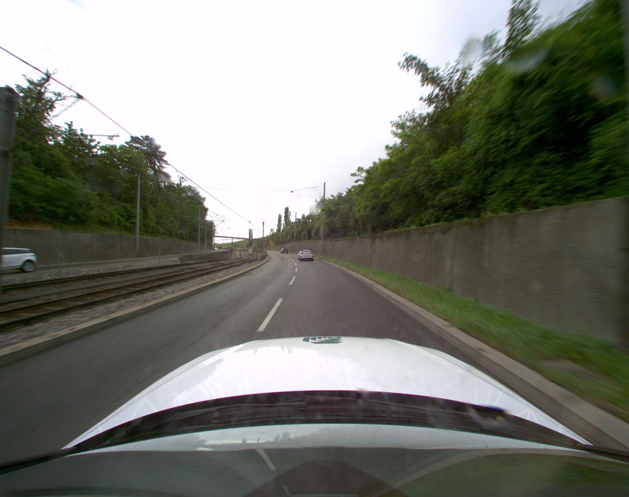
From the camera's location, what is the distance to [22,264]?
49.4 feet

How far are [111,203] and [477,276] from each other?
44.9m

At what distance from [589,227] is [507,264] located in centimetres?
145

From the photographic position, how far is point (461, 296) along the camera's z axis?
588 cm

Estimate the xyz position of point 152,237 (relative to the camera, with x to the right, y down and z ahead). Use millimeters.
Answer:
(-26707, -1578, 37853)

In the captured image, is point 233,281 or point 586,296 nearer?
point 586,296

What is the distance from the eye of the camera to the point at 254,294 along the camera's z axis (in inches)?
320

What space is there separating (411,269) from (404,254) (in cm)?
103

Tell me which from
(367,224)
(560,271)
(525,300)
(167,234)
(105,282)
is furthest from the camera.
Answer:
(167,234)

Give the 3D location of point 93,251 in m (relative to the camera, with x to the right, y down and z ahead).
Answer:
(-24.12, 0.48, 25.19)

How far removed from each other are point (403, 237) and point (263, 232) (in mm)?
30295

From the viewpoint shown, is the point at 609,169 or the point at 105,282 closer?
the point at 609,169

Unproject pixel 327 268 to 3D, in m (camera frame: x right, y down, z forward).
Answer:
(0.68, 1.61, 17.82)

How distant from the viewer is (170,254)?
4304 cm

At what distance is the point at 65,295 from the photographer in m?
8.31

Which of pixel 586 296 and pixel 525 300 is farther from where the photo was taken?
pixel 525 300

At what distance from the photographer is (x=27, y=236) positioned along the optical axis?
18.9 m

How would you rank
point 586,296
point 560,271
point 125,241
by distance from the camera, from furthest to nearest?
point 125,241, point 560,271, point 586,296

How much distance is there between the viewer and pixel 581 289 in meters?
3.24

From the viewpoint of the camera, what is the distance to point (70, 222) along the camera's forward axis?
977 inches

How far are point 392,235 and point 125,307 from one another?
1036 cm

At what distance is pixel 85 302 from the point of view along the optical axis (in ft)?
25.6

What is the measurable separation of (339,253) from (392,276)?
1639cm
